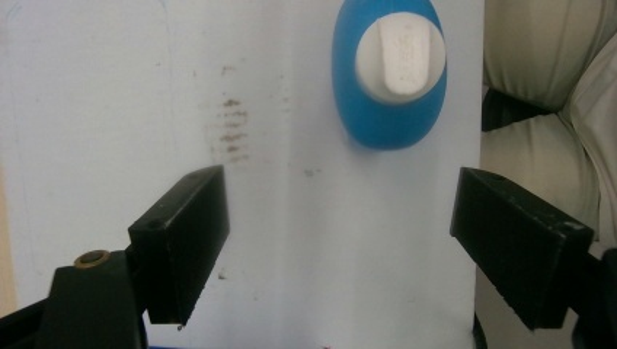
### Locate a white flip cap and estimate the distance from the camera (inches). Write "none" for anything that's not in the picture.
(x=402, y=55), 4.3 inches

